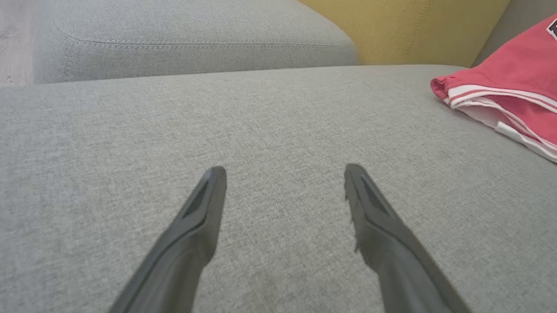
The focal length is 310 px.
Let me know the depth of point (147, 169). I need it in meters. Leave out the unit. 0.156
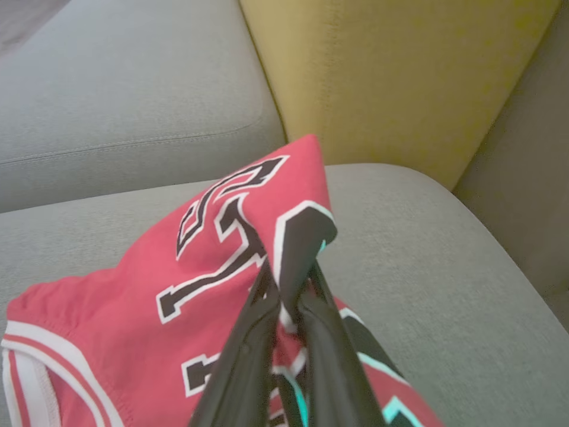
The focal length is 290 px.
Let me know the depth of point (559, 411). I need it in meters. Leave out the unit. 0.168
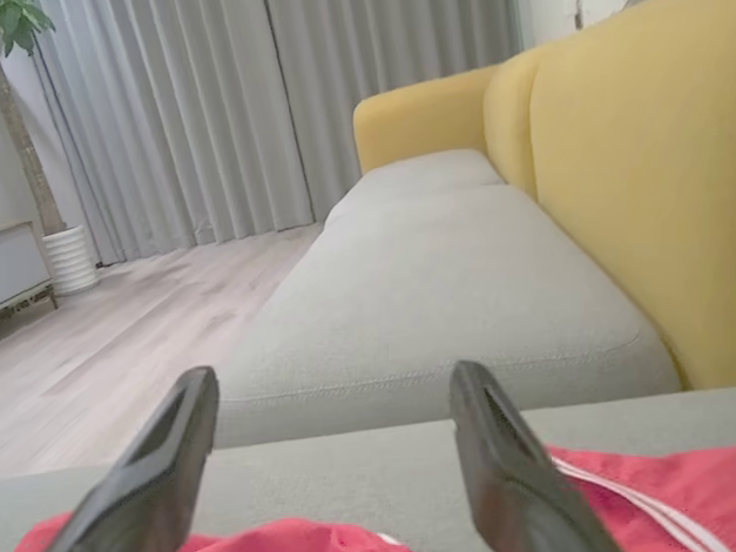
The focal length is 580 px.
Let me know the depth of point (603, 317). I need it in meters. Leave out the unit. 0.673
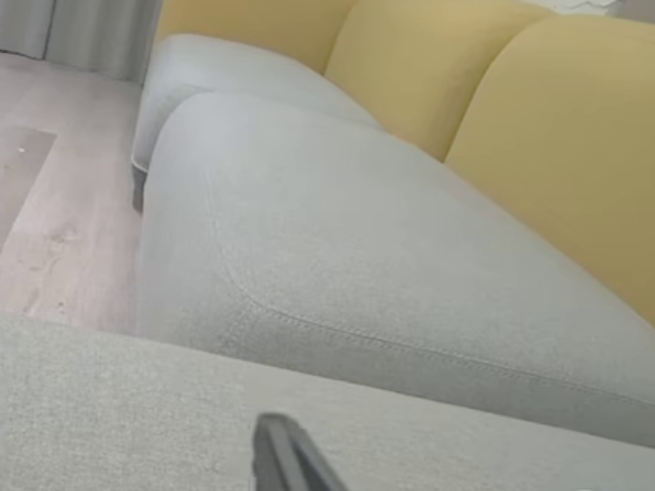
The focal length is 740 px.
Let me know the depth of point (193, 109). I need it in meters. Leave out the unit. 1.497
